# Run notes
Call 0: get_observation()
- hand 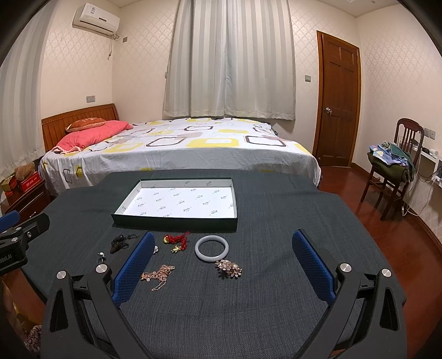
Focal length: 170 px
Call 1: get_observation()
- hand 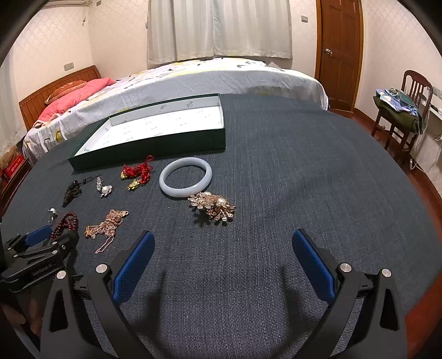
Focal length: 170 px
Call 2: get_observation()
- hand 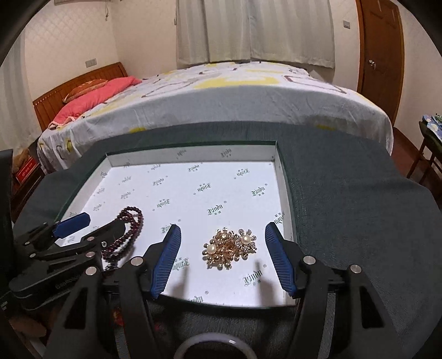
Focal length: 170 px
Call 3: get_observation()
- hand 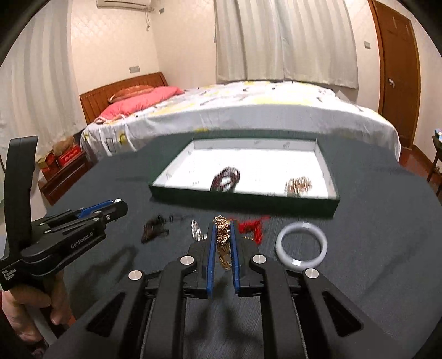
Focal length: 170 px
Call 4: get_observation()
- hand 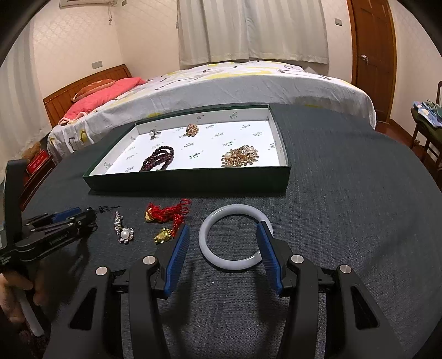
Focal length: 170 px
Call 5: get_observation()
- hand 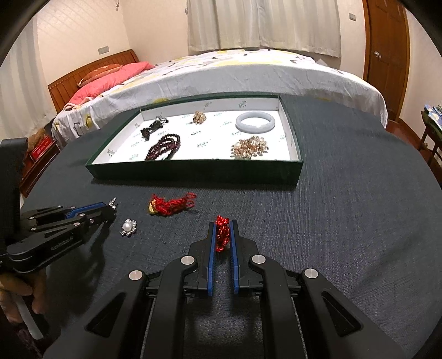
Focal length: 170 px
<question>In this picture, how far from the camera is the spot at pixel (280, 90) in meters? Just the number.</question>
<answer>0.437</answer>
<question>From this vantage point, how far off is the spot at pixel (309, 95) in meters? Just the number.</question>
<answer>0.420</answer>
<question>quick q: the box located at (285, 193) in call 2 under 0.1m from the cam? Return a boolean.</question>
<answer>False</answer>
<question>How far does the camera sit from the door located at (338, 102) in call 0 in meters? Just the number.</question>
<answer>1.737</answer>
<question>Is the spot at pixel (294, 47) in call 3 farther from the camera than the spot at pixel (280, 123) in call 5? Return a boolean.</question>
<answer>True</answer>
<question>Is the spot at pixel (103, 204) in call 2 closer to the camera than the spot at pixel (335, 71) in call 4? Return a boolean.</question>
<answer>True</answer>
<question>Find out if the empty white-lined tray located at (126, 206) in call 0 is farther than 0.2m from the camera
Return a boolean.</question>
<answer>True</answer>
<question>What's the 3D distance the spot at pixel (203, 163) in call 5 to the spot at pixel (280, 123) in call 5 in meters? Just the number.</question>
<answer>0.179</answer>
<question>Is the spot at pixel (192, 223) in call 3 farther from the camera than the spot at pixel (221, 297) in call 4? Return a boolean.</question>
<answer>True</answer>
